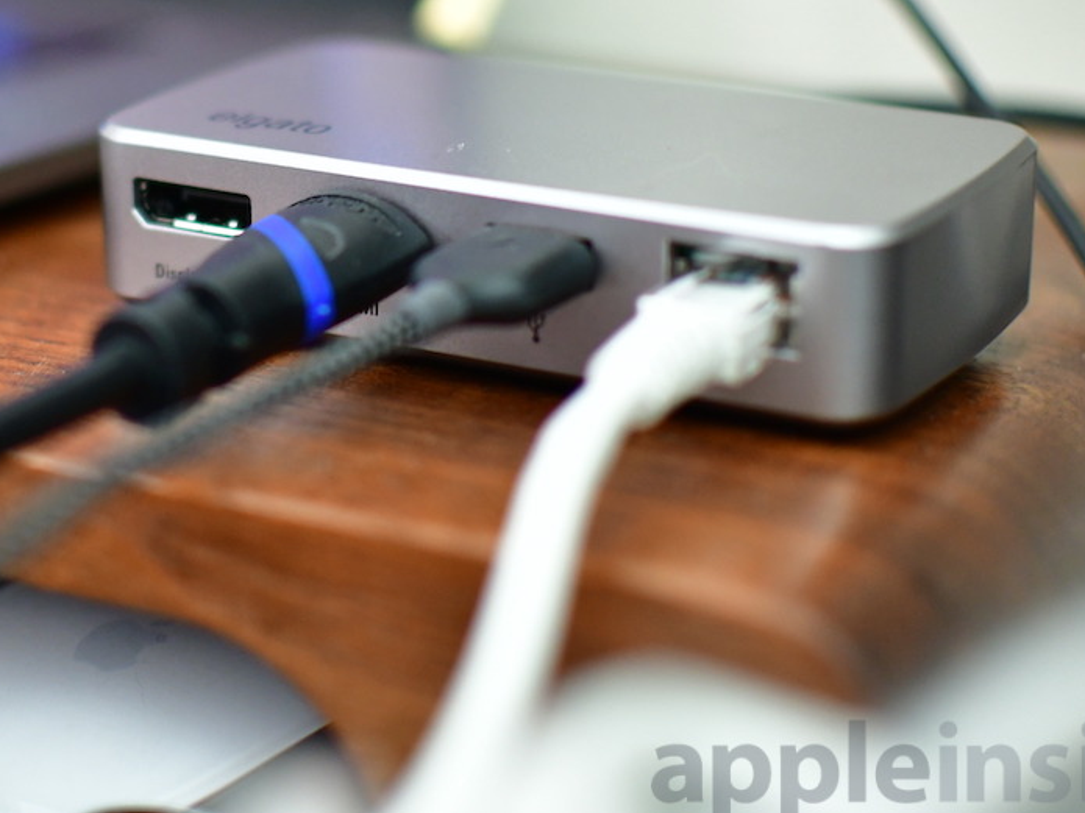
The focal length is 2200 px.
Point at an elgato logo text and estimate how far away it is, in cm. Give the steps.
Pixel: (267, 124)
Edges: (206, 117), (331, 128)
Size in the image = √((331 − 206)² + (128 − 117)²) = 125 px
True size ≈ 1.5 cm
Depth = focal length × true size ÷ size in the image = 2200 × 1.5 ÷ 125 = 26.4 cm
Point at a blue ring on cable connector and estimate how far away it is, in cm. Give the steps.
Pixel: (303, 273)
Edges: (277, 217), (328, 325)
Size in the image = √((328 − 277)² + (325 − 217)²) = 119 px
True size ≈ 1.3 cm
Depth = focal length × true size ÷ size in the image = 2200 × 1.3 ÷ 119 = 24.0 cm
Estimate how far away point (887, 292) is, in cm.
22.5
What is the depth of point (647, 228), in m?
0.23
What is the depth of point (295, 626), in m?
0.22
